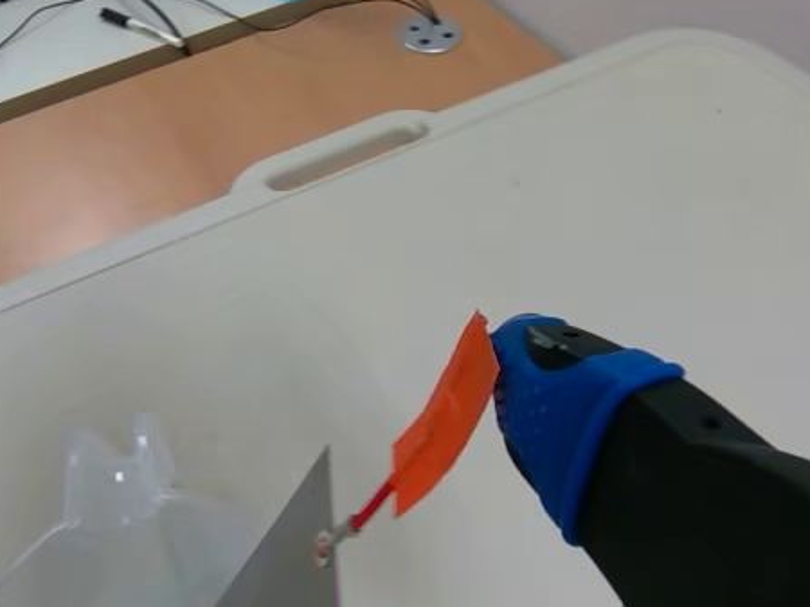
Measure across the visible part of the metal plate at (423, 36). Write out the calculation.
True span ≈ 7.3 cm
Opposite edges: (398, 34), (461, 34)
Span in pixels = 461 - 398 = 63 px
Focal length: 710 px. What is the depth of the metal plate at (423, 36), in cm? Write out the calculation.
Distance from the camera = focal length · true span / span in pixels = 710 · 7.3 / 63 = 82.3 cm
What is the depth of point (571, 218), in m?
0.373
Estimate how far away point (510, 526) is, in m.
0.287
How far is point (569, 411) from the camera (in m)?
0.095
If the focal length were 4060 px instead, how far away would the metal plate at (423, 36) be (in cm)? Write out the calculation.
Distance from the camera = focal length · true span / span in pixels = 4060 · 7.3 / 63 = 470.4 cm
